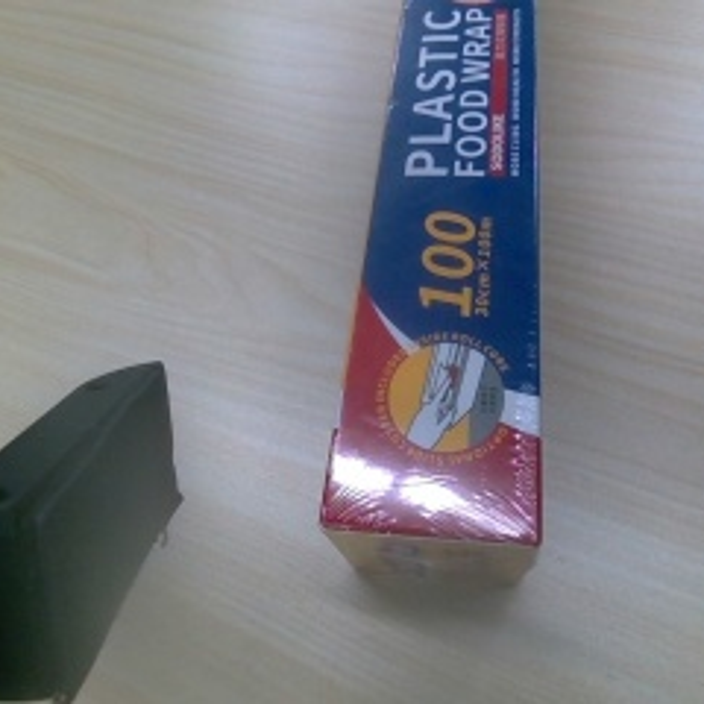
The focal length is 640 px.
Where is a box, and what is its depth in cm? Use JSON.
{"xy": [429, 511], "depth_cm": 14.8}
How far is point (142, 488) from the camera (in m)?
0.085
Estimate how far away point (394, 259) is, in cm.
18.4
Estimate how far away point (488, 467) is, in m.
0.152
